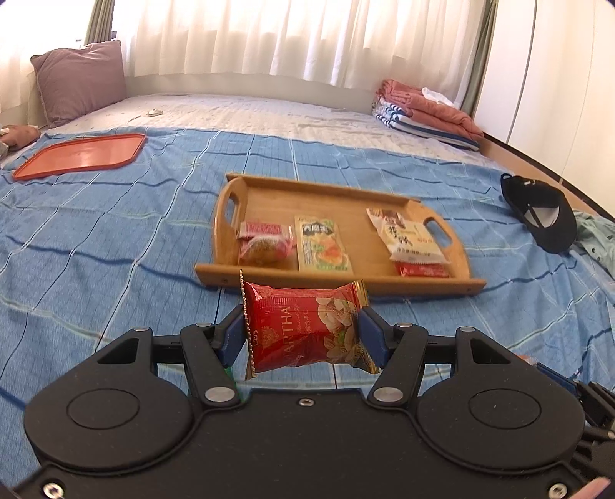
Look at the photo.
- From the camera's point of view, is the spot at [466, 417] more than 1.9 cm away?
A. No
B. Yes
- B
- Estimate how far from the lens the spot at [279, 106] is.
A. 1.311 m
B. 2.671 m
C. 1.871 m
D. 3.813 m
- A
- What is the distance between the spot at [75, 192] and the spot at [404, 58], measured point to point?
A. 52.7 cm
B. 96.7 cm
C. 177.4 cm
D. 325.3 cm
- C
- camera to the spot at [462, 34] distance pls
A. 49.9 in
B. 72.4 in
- A
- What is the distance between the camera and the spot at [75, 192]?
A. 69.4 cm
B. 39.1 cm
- B
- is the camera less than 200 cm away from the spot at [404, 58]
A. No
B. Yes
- B
